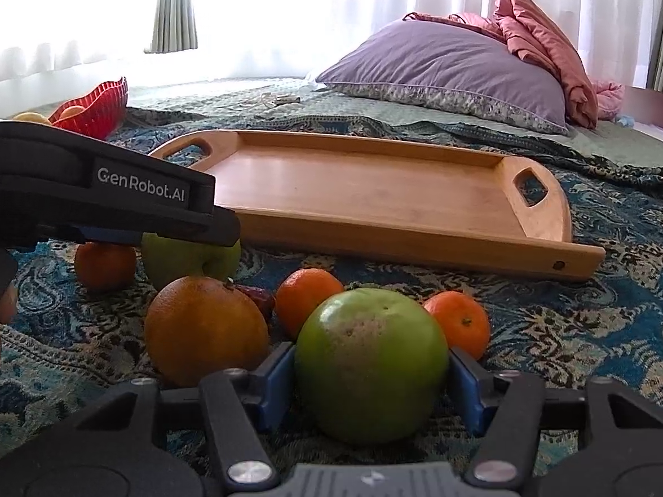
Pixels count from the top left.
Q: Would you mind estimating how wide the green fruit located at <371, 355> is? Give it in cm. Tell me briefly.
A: Somewhere near 4.5 cm.
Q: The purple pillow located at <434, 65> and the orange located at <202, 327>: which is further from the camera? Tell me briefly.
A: The purple pillow lies farther out.
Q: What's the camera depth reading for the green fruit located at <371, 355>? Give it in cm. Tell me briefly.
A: Close to 11.2 cm.
